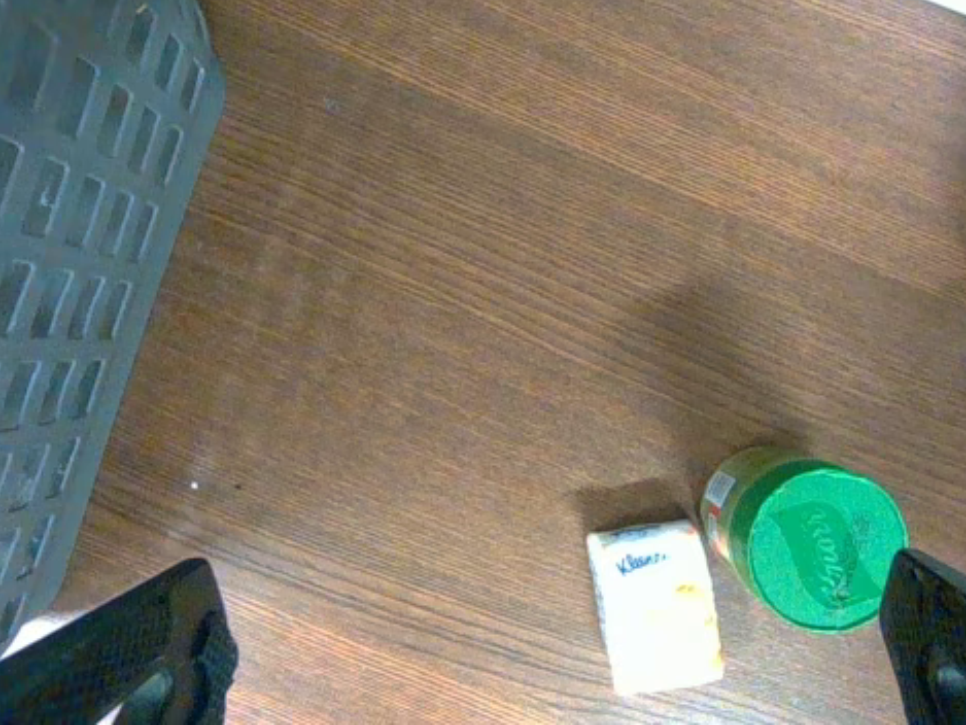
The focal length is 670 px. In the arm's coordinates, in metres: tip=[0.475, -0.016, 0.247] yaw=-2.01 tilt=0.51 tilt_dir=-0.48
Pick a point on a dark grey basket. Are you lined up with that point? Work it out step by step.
Dark grey basket: at (58, 77)
Going straight down, the gripper lands at: (542, 447)
Gap right in the image: about -0.162 m
Gap up in the image: about 0.131 m
Image right, in the arm's axes = (cos(yaw), sin(yaw)) = (cos(-2.01), sin(-2.01)) = (-0.425, -0.905)
Image up, in the arm's axes = (-sin(yaw), cos(yaw)) = (0.905, -0.425)
Move = gap right * image right + gap up * image up = -0.162 * (-0.425, -0.905) + 0.131 * (0.905, -0.425) = (0.187, 0.091) m
Target = tip + move = (0.475, -0.016) + (0.187, 0.091) = (0.662, 0.075) m
Length of the move = sqrt(0.187^2 + 0.091^2) = 0.208 m
Lined up (within 0.02 m)? 0.208 >= 0.02, so no
